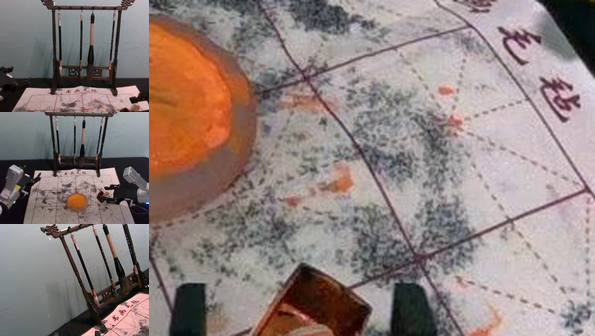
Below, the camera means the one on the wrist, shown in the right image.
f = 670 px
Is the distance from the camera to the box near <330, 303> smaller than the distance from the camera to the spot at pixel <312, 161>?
Yep
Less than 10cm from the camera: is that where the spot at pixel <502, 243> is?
Nope
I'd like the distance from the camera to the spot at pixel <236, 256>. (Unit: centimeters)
Looks like 25.4cm.
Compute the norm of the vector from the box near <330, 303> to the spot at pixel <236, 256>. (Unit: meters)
Best guess: 0.057m.
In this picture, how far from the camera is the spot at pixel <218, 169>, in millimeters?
Approximately 260mm.
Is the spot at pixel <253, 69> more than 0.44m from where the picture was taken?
Nope
